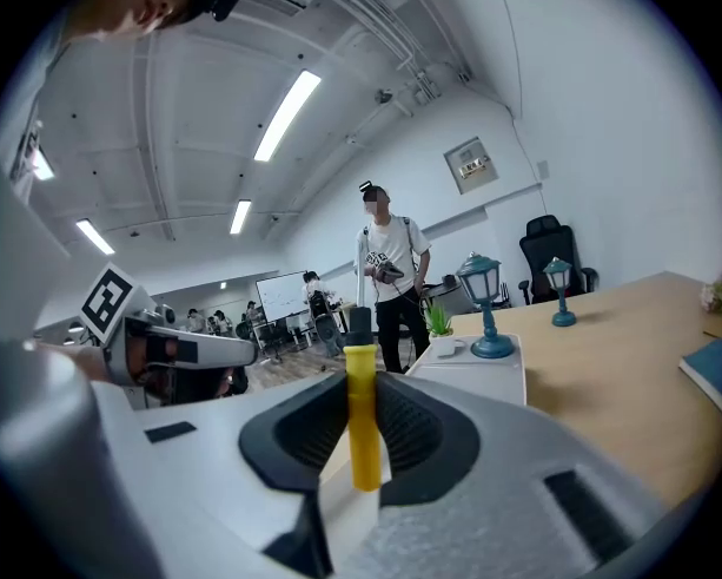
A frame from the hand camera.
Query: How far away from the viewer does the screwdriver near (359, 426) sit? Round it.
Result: It's about 0.1 m away.
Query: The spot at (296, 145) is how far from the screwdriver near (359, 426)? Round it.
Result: Roughly 3.2 m.
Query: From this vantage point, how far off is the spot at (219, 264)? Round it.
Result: Estimated at 3.8 m.
